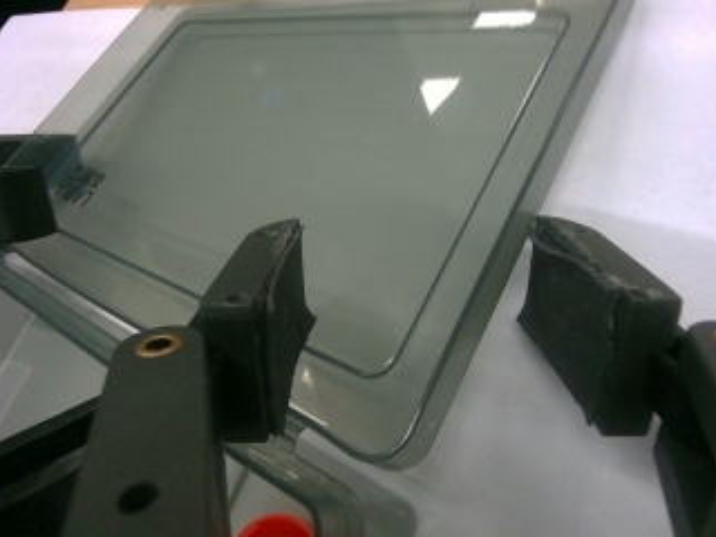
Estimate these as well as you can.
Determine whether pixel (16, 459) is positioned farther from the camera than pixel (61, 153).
No
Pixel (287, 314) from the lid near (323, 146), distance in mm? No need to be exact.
About 82 mm
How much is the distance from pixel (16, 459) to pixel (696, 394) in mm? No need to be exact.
About 84 mm
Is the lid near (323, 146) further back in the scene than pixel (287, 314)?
Yes
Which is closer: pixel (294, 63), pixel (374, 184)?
Pixel (374, 184)
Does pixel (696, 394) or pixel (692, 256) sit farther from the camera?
Pixel (692, 256)
